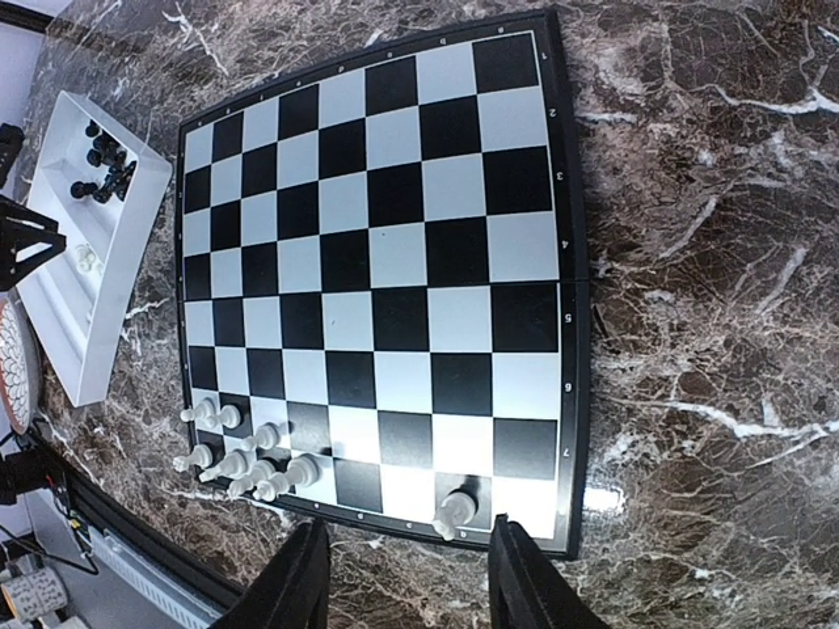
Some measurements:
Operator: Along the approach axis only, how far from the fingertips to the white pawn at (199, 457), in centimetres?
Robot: Around 15.7 centimetres.
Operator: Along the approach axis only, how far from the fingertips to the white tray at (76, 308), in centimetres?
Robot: Around 27.7 centimetres.
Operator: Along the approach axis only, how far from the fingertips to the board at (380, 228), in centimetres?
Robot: Around 16.5 centimetres.
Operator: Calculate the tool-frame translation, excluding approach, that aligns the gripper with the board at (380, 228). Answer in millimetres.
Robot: 15 millimetres to the left, then 29 millimetres up.
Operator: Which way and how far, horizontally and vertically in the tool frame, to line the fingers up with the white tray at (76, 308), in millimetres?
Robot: 340 millimetres to the left, then 68 millimetres down.
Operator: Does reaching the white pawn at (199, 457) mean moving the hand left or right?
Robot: Left.
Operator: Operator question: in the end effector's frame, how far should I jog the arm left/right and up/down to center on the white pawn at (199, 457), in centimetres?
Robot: 15.2 centimetres to the left, then 13.2 centimetres down.
